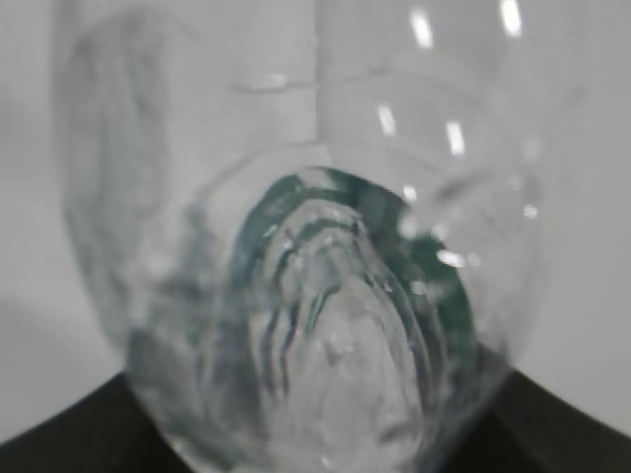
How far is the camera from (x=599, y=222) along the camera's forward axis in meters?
0.316

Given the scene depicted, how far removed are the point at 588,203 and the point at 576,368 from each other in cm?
10.8

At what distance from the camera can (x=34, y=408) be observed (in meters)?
0.224

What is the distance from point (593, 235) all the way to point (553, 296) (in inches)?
1.84

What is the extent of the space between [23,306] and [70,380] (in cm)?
4.4

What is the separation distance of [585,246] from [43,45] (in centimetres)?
35.2

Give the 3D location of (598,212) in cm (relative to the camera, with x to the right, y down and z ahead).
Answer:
(18.2, -0.4, 31.5)

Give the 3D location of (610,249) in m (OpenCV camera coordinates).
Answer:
(0.189, 0.020, 0.315)

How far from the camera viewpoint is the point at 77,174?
27.2 cm

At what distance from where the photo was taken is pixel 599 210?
0.315m

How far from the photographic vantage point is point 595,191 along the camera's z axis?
0.315 metres

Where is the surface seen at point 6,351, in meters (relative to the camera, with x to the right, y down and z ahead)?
(-0.139, 0.060, 0.218)

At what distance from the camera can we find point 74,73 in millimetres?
283

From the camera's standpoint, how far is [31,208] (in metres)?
0.245

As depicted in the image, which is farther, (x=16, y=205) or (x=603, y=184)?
(x=603, y=184)

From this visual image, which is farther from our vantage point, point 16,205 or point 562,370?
point 562,370

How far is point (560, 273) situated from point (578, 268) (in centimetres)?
1.1

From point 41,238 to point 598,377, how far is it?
13.57 inches

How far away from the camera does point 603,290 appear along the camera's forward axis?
1.040ft

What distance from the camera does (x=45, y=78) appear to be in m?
0.272
